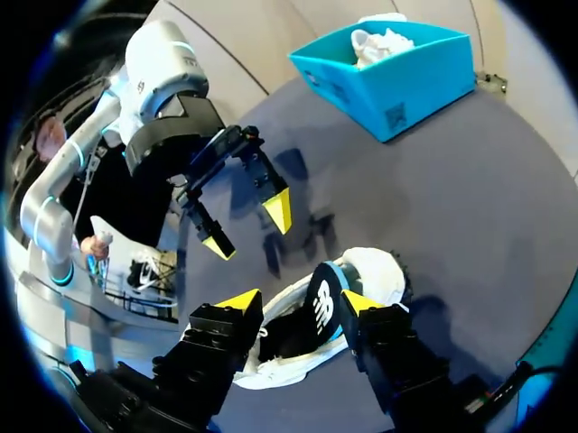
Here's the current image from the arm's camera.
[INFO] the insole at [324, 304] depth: 141 mm
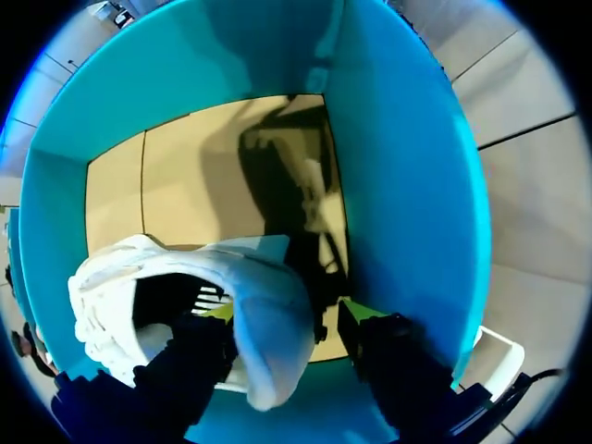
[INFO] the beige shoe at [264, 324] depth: 65 mm
